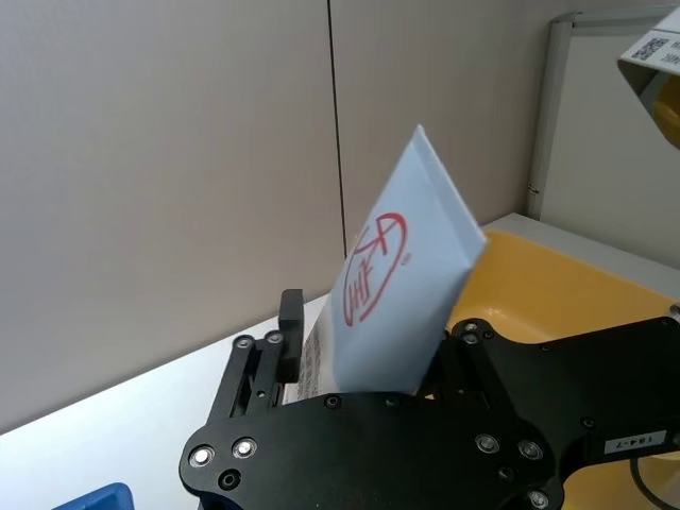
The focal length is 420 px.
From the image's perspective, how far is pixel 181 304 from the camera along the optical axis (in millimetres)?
500

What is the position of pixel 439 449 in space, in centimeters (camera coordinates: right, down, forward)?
(2.8, 5.4, 11.5)

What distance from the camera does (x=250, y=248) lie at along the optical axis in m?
0.533

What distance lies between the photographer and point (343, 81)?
0.514m

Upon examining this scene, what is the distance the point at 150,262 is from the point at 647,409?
44.1 centimetres

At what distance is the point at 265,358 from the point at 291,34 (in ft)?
1.349

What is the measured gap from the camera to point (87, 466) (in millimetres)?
400

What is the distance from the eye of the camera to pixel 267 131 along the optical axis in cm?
47.6

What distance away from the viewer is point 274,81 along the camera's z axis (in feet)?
1.509

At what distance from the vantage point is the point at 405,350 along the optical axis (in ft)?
0.411

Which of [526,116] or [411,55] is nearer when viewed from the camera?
[411,55]

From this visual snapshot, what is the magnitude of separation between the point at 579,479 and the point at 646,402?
225mm

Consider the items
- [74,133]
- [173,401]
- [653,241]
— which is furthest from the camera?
[653,241]

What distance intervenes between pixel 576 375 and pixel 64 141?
1.335ft

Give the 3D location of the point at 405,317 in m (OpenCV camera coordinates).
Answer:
(0.019, 0.018, 0.120)

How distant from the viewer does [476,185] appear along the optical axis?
0.792 m

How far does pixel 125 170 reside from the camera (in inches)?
15.58

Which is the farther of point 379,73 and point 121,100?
point 379,73

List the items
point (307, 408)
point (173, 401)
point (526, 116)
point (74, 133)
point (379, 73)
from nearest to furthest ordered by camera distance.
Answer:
point (307, 408) < point (74, 133) < point (173, 401) < point (379, 73) < point (526, 116)

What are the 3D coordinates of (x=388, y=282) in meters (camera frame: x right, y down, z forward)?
(0.015, 0.008, 0.125)

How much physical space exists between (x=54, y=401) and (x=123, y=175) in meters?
0.260

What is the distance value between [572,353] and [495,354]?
0.029 meters
